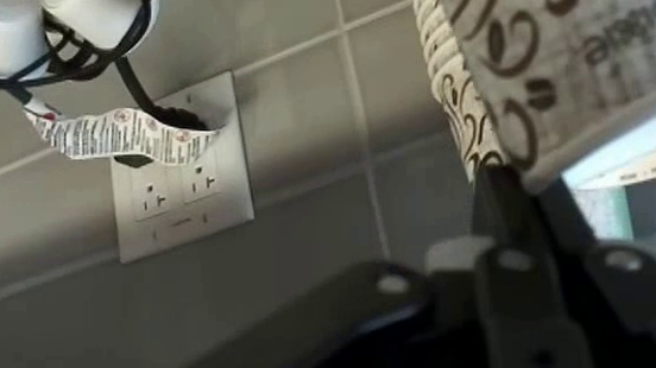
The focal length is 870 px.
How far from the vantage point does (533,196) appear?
5.90 inches

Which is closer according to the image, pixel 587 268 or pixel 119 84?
pixel 587 268

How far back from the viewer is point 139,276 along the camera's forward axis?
655mm

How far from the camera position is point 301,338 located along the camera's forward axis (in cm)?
10.9

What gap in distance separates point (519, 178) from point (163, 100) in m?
0.559

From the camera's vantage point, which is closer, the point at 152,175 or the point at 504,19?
the point at 504,19

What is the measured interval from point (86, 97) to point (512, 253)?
588 millimetres

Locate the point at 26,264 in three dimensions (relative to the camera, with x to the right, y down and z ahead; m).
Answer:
(-0.241, 0.063, 0.715)

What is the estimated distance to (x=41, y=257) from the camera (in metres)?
0.710

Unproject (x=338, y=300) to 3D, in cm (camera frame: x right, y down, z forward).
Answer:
(0.1, 1.5, 11.7)

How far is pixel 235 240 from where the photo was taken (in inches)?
24.47

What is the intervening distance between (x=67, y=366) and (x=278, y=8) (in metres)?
0.311

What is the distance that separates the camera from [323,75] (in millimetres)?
623

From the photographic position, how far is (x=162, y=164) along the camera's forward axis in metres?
0.674

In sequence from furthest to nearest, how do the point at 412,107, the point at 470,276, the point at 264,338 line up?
the point at 412,107 → the point at 470,276 → the point at 264,338

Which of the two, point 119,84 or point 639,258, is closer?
point 639,258

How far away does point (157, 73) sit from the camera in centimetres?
70.2

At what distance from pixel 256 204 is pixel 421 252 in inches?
5.22

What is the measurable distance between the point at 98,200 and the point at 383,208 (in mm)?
250

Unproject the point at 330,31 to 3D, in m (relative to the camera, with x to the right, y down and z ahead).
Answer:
(0.002, -0.112, 0.630)

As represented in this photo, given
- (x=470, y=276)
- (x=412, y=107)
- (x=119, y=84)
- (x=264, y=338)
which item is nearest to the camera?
(x=264, y=338)

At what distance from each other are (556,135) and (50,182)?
2.135 feet

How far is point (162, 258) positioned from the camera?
0.650m
